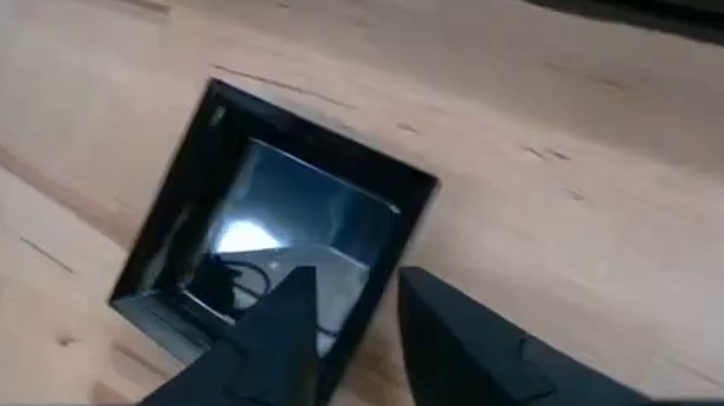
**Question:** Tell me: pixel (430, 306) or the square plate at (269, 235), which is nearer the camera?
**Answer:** pixel (430, 306)

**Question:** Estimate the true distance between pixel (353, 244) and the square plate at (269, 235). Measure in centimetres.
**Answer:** around 2.1 centimetres

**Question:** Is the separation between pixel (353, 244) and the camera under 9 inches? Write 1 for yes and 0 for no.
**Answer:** 1

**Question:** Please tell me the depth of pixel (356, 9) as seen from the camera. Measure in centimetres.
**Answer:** around 13.5 centimetres

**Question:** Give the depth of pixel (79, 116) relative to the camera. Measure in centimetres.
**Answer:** around 16.3 centimetres

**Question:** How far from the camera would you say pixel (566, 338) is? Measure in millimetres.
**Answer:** around 111 millimetres

